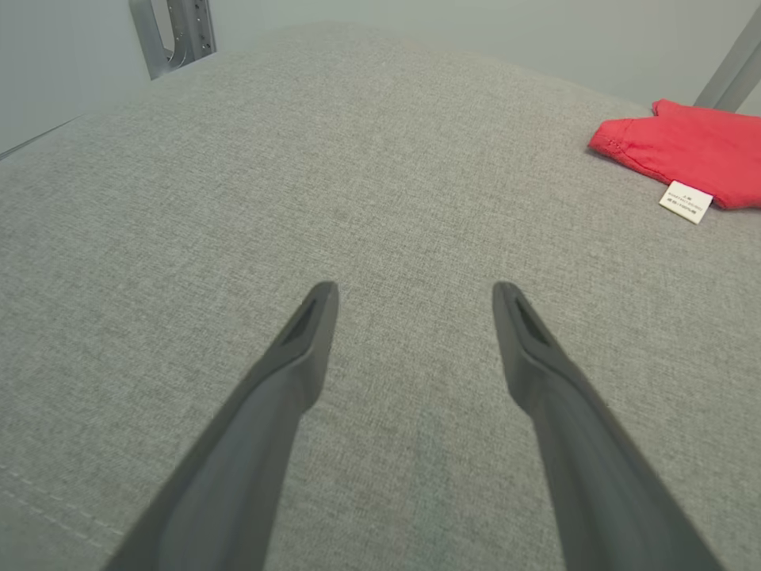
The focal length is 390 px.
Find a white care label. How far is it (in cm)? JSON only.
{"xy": [686, 201], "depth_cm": 24.6}
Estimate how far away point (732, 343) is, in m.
0.18
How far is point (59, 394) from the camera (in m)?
0.14
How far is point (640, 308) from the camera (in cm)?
18.7
